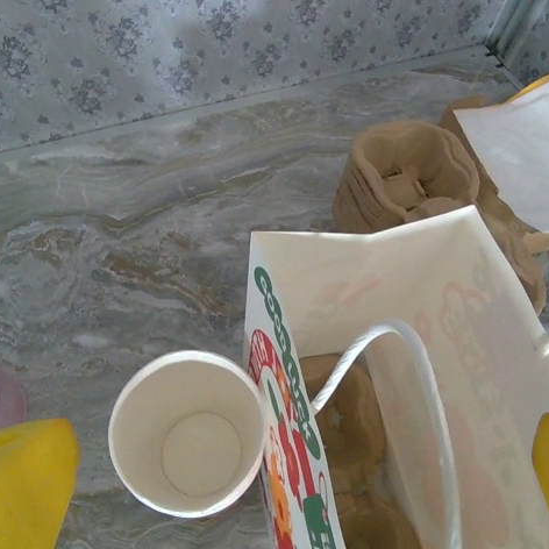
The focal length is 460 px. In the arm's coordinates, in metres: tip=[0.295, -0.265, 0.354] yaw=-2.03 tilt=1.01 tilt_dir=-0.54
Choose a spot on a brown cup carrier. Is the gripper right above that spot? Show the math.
Brown cup carrier: pixel (411, 171)
Going straight down, the gripper lands at: (249, 524)
Offset right in the picture ≈ 0.139 m
Offset up in the picture ≈ 0.305 m
Picture right, in the arm's axes = (cos(yaw), sin(yaw)) = (cos(-2.03), sin(-2.03)) = (-0.443, -0.896)
Picture up, in the arm's axes = (-sin(yaw), cos(yaw)) = (0.896, -0.443)
Move = offset right * picture right + offset up * picture up = 0.139 * (-0.443, -0.896) + 0.305 * (0.896, -0.443) = (0.212, -0.260) m
Goal = tip + move = (0.295, -0.265) + (0.212, -0.260) = (0.507, -0.525) m
Length of the move = sqrt(0.212^2 + (-0.260)^2) = 0.335 m
Lined up (within 0.02 m)? 0.335 >= 0.02, so no
